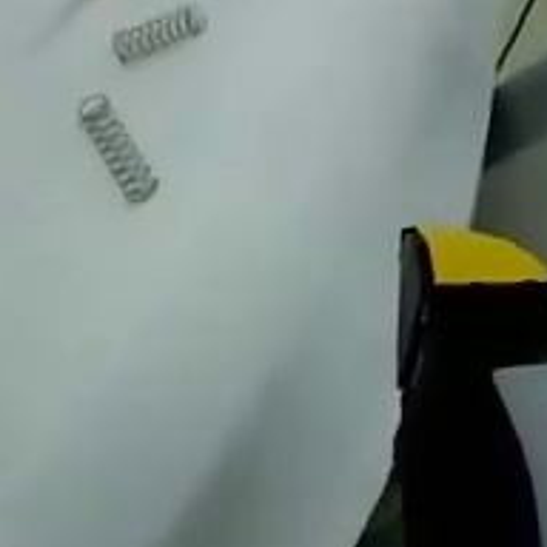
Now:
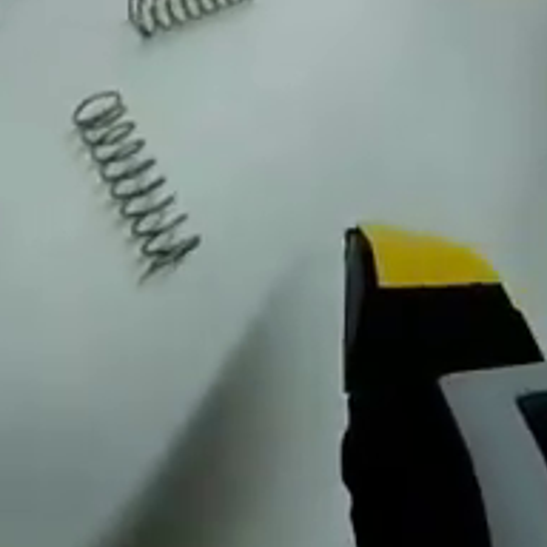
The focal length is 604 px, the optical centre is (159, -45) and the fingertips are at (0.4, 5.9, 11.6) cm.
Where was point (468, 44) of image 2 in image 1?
[370, 60]
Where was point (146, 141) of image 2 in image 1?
[127, 128]
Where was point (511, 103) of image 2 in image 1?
[402, 104]
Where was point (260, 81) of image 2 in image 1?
[205, 88]
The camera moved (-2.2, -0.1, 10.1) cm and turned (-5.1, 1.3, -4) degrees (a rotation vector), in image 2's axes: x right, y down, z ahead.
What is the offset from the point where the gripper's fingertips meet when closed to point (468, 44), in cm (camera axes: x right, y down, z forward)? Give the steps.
In image 1: (370, 60)
Lens distortion: too large to triangulate
Depth by eye ≈ 23.6 cm
Right of the camera ≈ 13.4 cm
Down from the camera ≈ 3.9 cm
Offset = (right, down, depth) - fingertips = (13.4, 3.9, 23.6) - (0.4, 5.9, 11.6) = (13.0, -2.0, 12.0) cm
Between the fingers? no
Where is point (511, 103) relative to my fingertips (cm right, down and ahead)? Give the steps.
In image 1: (402, 104)
Lens distortion: too large to triangulate
Depth by eye ≈ 21.6 cm
Right of the camera ≈ 14.7 cm
Down from the camera ≈ 6.2 cm
Offset = (right, down, depth) - fingertips = (14.7, 6.2, 21.6) - (0.4, 5.9, 11.6) = (14.3, 0.3, 10.0) cm
Between the fingers? no
